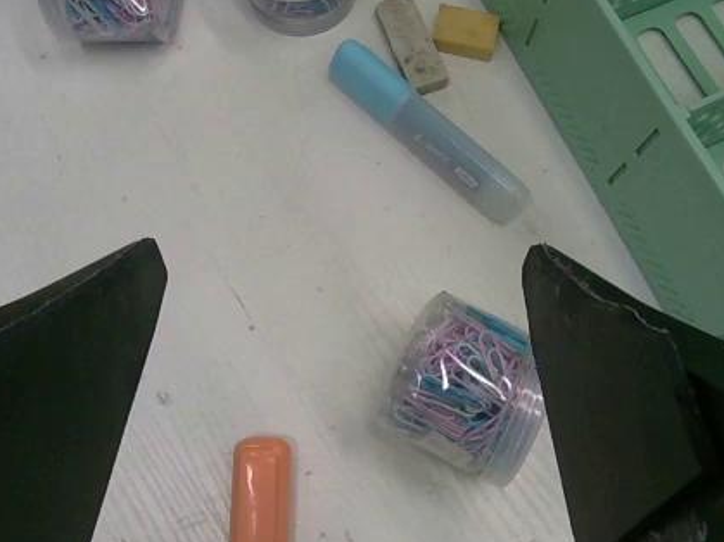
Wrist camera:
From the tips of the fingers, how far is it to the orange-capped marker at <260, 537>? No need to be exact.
17 cm.

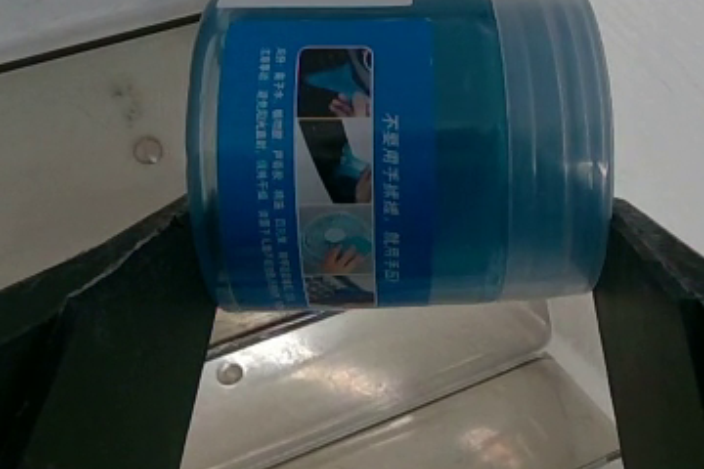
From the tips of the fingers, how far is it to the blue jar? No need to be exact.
3 cm.

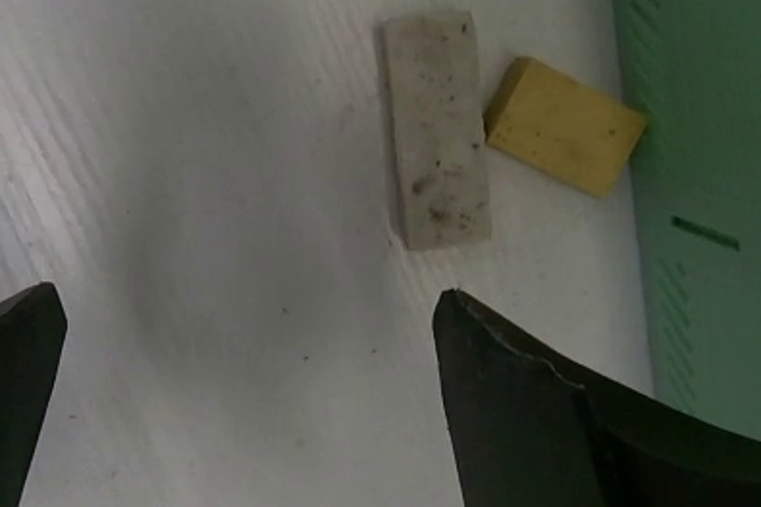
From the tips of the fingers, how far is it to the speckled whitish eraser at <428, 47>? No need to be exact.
7 cm.

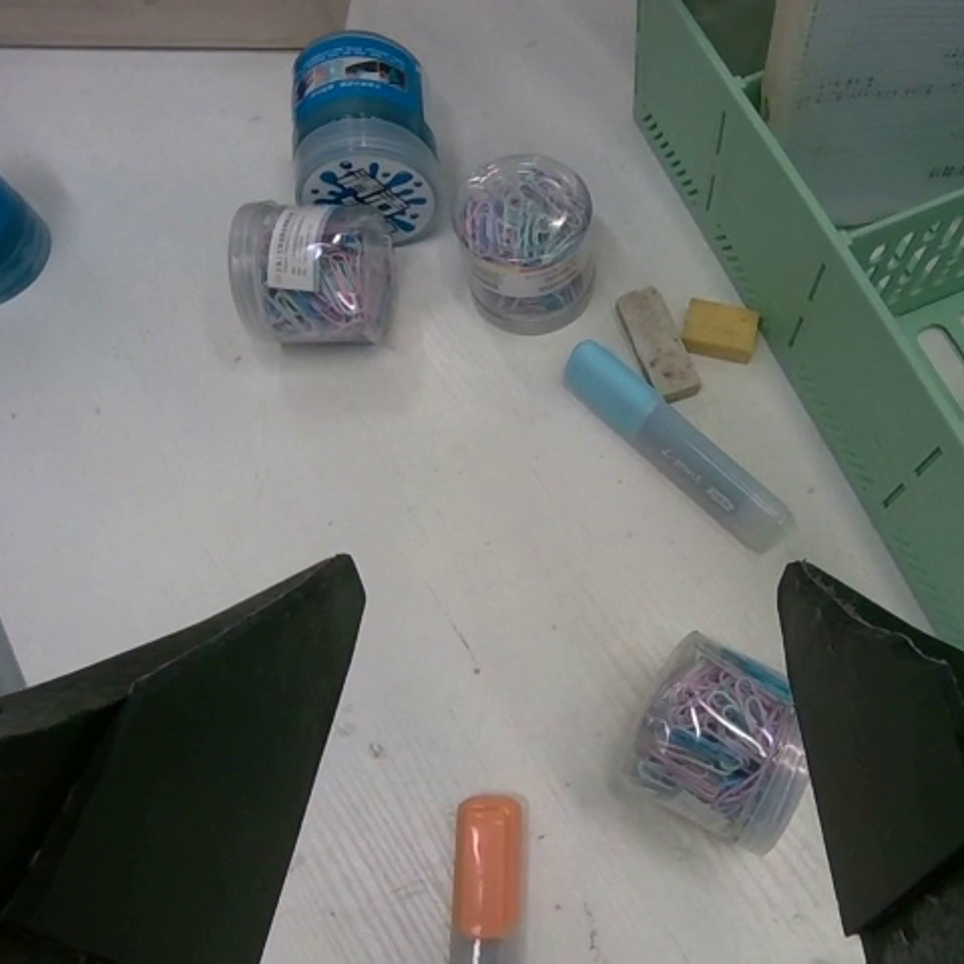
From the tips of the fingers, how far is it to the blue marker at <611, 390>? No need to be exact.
20 cm.

